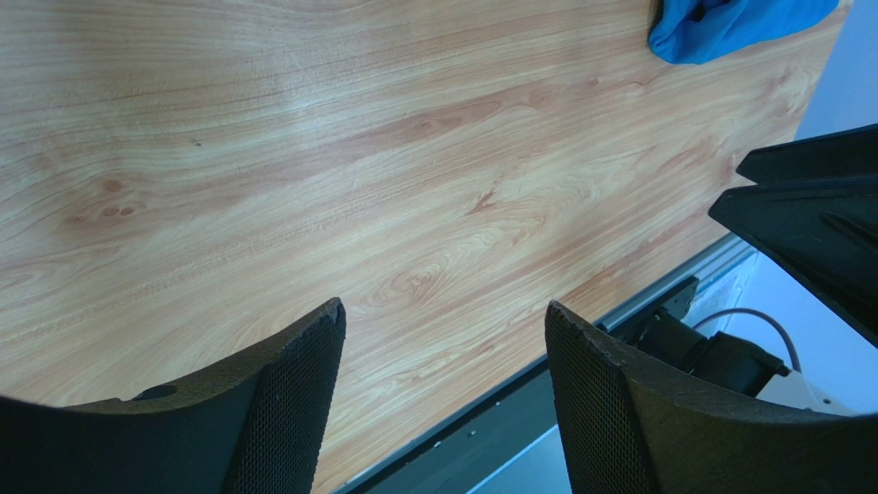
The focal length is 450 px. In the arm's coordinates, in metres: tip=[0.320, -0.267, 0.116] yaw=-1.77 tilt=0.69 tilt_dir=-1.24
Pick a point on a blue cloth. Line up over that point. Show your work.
Blue cloth: pixel (705, 28)
Going straight down, the gripper lands at: (322, 197)
Error right in the image ≈ 0.261 m
Error up in the image ≈ 0.069 m
Image right, in the arm's axes = (cos(yaw), sin(yaw)) = (cos(-1.77), sin(-1.77)) = (-0.198, -0.980)
Image up, in the arm's axes = (-sin(yaw), cos(yaw)) = (0.980, -0.198)
Move = error right × image right + error up × image up = 0.261 × (-0.198, -0.980) + 0.069 × (0.980, -0.198) = (0.016, -0.269) m
Target = tip + move = (0.320, -0.267) + (0.016, -0.269) = (0.336, -0.536) m
Length of the move = √(0.016² + (-0.269)²) = 0.269 m
Lined up before moving (within 0.02 m)? 0.269 ≥ 0.02, so no
